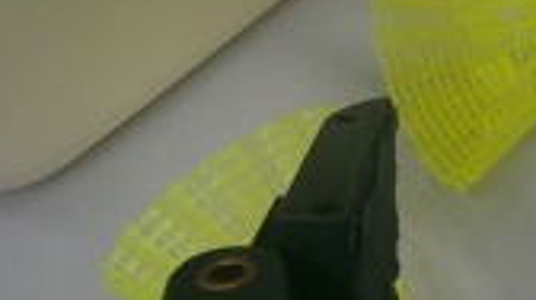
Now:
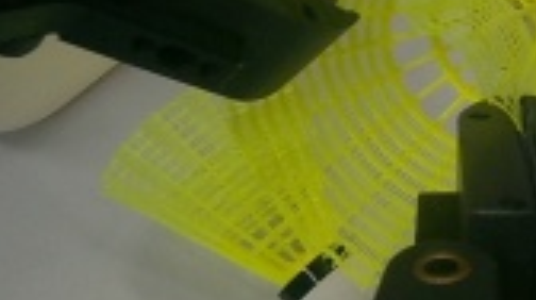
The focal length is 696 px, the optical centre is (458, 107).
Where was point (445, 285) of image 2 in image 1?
on the gripper
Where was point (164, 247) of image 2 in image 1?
out of view
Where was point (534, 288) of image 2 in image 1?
on the gripper
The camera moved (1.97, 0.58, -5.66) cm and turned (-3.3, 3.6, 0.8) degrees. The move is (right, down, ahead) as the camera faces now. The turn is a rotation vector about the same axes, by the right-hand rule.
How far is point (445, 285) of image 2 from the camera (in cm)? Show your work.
Same point in image 1: it moves with the camera, so can't triangulate
Depth ≈ 6.7 cm
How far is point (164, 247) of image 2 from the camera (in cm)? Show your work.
Same point in image 1: out of view, so can't triangulate
Depth ≈ 22.9 cm
